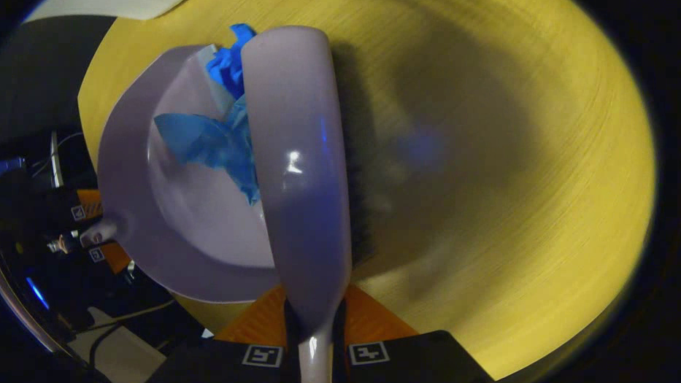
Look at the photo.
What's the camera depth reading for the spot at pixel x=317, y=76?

Roughly 7.5 cm.

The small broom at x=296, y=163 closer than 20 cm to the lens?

Yes.

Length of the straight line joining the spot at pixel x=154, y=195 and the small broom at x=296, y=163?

Roughly 21.2 cm.

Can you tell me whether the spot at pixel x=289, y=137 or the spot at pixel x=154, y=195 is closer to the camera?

The spot at pixel x=289, y=137.

